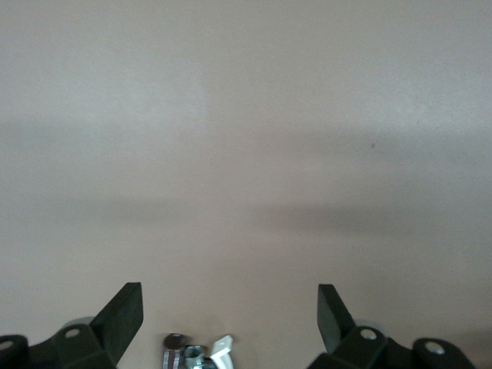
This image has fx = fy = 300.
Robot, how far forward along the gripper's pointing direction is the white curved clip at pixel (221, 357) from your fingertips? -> about 8.1 inches
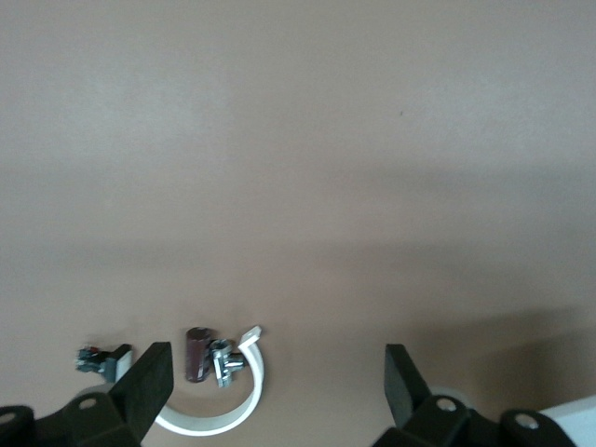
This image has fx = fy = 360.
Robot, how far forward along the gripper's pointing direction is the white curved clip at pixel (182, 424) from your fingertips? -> about 11.2 inches
